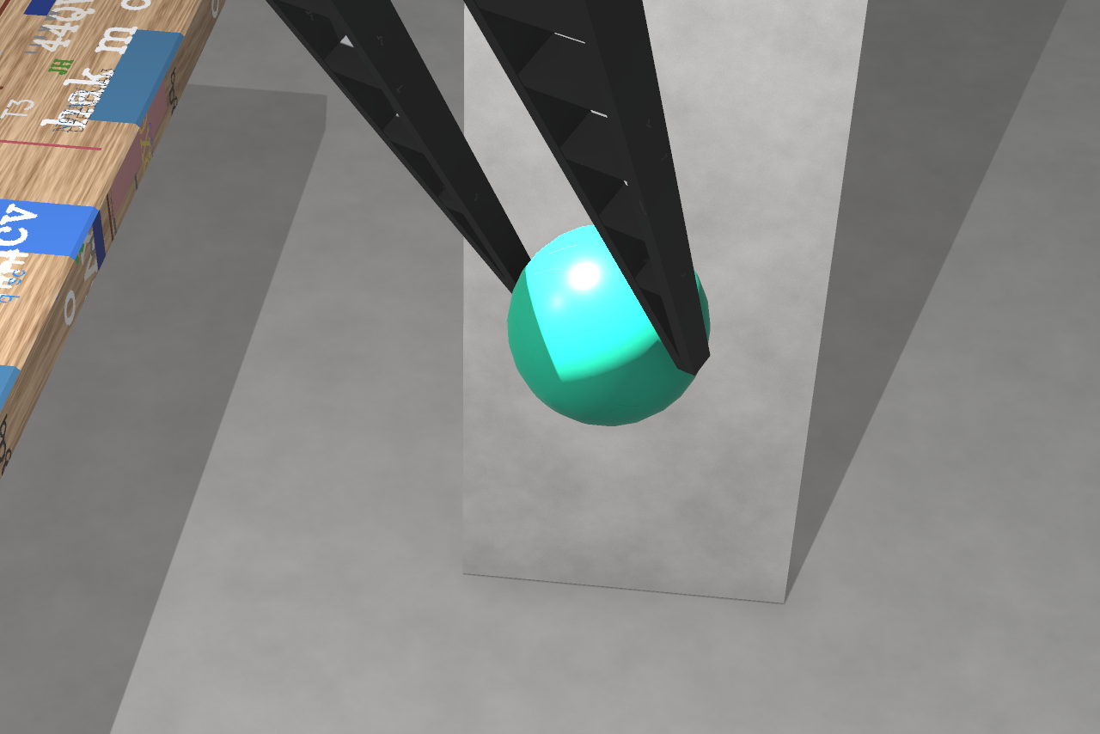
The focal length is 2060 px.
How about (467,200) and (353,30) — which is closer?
(353,30)

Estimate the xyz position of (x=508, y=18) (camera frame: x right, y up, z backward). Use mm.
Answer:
(-7, 54, -321)

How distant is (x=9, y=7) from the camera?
3.522 ft

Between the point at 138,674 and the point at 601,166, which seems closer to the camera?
the point at 601,166

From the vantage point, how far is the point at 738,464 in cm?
151.9

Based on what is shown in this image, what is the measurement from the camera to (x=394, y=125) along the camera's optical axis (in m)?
0.388

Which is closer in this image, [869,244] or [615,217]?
[615,217]

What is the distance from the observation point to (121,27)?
3.478 ft

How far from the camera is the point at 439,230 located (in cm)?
199.1

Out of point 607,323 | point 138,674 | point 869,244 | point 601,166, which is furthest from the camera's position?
point 869,244

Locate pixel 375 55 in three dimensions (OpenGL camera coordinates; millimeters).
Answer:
(-31, 55, -362)

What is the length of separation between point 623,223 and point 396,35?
5.4 centimetres

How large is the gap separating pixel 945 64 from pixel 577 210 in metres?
0.994

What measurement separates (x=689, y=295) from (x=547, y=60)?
0.062 m

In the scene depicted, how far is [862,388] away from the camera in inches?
71.63

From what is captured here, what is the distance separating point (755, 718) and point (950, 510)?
0.292m

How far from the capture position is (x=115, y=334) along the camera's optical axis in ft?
6.066

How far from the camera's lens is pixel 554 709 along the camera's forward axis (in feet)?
4.969

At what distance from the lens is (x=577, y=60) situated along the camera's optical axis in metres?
0.324

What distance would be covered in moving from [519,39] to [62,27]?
0.784 metres

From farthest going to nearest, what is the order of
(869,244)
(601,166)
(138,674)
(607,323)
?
(869,244) → (138,674) → (607,323) → (601,166)

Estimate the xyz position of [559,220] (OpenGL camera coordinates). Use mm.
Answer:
(6, 100, -1401)

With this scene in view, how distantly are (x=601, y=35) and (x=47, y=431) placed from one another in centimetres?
151.0
